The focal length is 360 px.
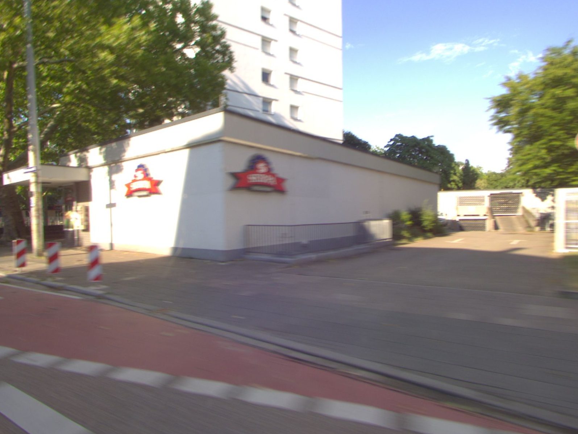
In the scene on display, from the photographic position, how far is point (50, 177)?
1537 cm

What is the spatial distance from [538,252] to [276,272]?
1054 cm

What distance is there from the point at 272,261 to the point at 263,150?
149 inches

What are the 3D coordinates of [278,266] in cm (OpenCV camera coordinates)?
(-28, 132, 975)

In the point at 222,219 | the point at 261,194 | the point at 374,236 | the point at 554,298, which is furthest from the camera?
the point at 374,236

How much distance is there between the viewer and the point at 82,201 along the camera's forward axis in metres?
17.1

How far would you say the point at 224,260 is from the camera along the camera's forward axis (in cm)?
1083

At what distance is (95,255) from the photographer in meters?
7.83

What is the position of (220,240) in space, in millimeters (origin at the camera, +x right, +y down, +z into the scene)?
(-2106, 702, 10990)

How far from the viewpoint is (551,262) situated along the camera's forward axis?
406 inches

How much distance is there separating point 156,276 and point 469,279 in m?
7.34

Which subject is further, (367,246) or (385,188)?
(385,188)

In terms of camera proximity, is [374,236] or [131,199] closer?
[131,199]

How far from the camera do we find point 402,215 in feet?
63.6

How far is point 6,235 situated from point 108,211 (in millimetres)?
8498

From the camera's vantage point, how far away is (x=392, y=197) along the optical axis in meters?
20.8

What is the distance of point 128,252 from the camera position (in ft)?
46.0

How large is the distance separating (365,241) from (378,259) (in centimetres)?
220

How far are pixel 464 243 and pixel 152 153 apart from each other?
15644 mm

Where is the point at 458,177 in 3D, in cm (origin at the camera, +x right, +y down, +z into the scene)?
(3096, -689, 6383)

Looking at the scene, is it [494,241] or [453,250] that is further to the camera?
[494,241]

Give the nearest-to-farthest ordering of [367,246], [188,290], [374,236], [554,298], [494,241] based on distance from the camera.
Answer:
1. [554,298]
2. [188,290]
3. [367,246]
4. [374,236]
5. [494,241]

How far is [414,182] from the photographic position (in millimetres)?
23565
